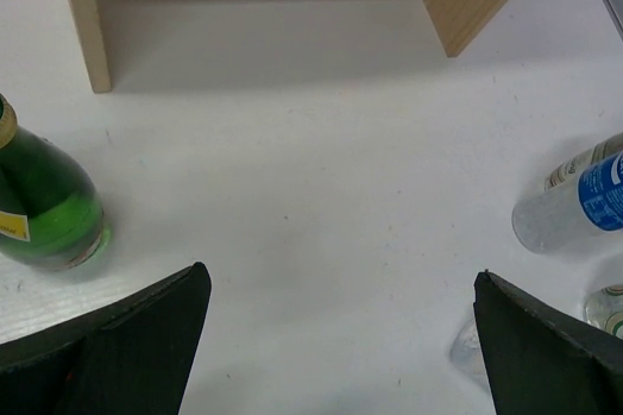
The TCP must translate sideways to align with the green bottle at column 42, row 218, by 17 centimeters left.
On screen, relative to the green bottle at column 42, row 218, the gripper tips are lower.
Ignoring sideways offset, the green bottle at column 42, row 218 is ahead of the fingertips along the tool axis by 8 centimeters.
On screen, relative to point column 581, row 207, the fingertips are lower.
